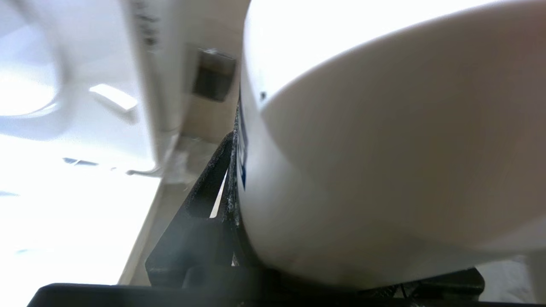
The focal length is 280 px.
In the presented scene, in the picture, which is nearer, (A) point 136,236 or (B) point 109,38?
(B) point 109,38

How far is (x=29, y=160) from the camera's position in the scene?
0.422 metres

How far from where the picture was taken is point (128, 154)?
403mm

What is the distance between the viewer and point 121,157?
41.2 cm

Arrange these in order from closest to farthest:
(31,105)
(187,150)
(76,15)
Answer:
(76,15)
(31,105)
(187,150)

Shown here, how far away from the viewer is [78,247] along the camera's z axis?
39.5cm

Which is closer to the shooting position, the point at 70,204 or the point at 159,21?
the point at 159,21

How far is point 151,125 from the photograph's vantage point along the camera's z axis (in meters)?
0.353

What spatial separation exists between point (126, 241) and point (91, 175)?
0.122 meters

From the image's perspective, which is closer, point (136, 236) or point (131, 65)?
point (131, 65)

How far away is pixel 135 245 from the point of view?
16.48 inches

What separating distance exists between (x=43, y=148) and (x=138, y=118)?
19.4 centimetres

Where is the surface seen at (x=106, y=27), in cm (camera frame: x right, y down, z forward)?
(-15.6, -11.5, 25.3)

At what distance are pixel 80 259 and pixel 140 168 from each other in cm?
15.1

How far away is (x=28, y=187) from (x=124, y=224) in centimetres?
14.9

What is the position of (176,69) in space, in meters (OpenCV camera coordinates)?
(-0.114, -0.095, 0.317)

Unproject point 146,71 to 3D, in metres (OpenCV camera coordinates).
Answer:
(-0.136, -0.085, 0.290)

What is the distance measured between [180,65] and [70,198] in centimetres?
28.4

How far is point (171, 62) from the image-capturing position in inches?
11.75

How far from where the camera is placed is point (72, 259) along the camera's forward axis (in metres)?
0.387

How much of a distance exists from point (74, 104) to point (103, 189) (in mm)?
165

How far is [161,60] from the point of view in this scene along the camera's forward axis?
28.1 centimetres

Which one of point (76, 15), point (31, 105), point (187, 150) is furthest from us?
point (187, 150)
